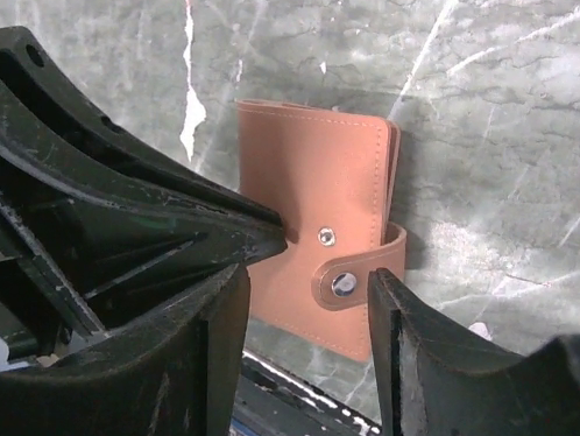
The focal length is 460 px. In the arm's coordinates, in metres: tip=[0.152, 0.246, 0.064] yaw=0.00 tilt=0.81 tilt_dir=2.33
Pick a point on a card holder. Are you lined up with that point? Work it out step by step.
Card holder: pixel (315, 164)
Going straight down, the gripper lands at: (346, 254)
Gap right in the image ≈ -0.028 m
Gap up in the image ≈ 0.026 m
Image right, in the arm's axes = (cos(yaw), sin(yaw)) = (cos(0.00), sin(0.00)) = (1.000, 0.000)
Image up, in the arm's axes = (-sin(yaw), cos(yaw)) = (0.000, 1.000)
Move = gap right · image right + gap up · image up = -0.028 · (1.000, 0.000) + 0.026 · (0.000, 1.000) = (-0.028, 0.026) m
Target = tip + move = (0.152, 0.246) + (-0.028, 0.026) = (0.124, 0.272) m
Distance to move = √((-0.028)² + 0.026²) = 0.038 m
Lined up (within 0.02 m)? 0.038 ≥ 0.02, so no
